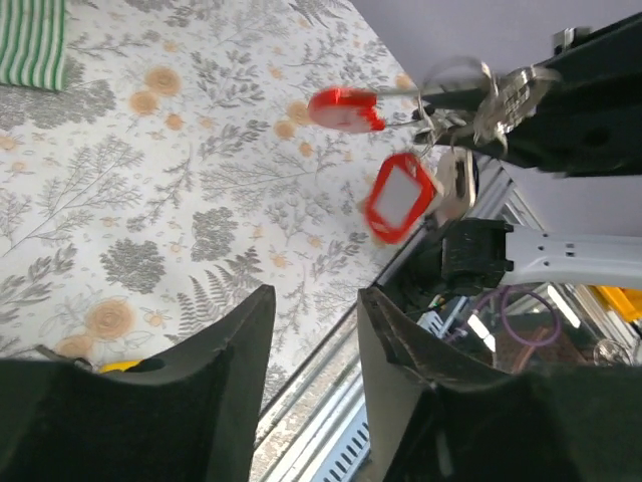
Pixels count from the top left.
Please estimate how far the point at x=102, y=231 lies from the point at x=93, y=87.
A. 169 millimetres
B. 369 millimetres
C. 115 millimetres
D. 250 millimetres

A

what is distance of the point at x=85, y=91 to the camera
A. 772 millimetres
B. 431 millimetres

B

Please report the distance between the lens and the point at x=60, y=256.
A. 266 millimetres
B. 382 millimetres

B

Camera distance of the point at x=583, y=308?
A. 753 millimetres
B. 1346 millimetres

A

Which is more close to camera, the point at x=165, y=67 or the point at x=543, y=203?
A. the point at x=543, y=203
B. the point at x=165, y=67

B

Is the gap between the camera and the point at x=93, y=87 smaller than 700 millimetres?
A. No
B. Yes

B

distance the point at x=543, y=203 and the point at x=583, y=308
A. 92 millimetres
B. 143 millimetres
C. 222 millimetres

C

